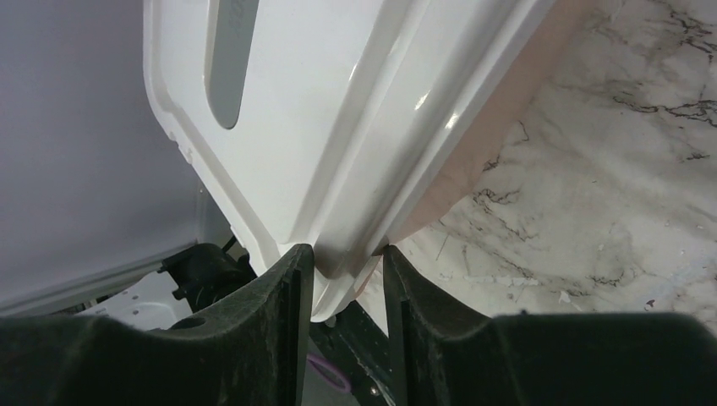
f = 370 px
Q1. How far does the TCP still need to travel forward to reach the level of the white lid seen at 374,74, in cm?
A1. About 3.3 cm.

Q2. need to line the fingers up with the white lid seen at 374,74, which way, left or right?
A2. Right.

